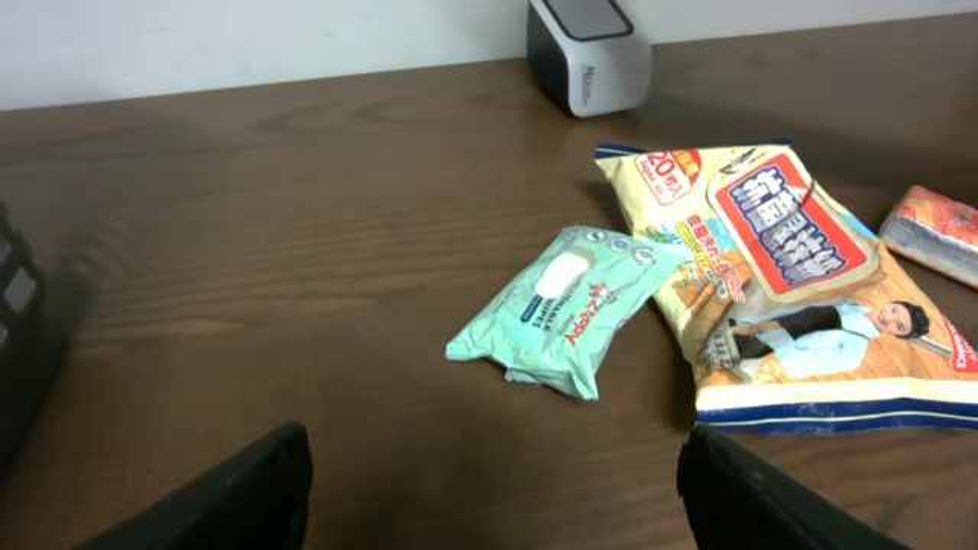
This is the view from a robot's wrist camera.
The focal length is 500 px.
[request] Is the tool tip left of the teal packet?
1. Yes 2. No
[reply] 1
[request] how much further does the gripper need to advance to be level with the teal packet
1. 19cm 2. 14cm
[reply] 2
